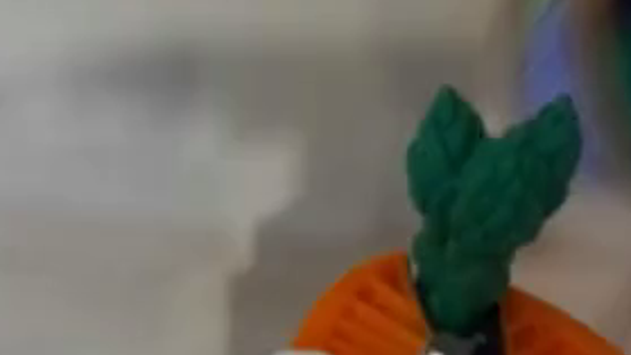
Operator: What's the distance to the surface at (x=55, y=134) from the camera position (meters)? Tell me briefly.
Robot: From the viewpoint of this photo, the surface at (x=55, y=134) is 0.337 m away.
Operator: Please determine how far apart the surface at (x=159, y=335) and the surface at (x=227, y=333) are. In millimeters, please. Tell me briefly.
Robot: A string stretched from the surface at (x=159, y=335) to the surface at (x=227, y=333) would measure 29 mm.
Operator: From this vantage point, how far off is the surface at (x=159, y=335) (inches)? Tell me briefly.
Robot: Seen from the camera, the surface at (x=159, y=335) lies at a depth of 13.5 in.
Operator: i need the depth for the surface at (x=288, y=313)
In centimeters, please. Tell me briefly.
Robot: Looking through the camera, the surface at (x=288, y=313) is about 34.8 cm away.
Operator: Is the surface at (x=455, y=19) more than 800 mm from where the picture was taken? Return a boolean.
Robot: False
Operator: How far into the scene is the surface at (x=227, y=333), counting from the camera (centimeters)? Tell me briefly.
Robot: From where the picture was taken, the surface at (x=227, y=333) is about 34.6 cm away.
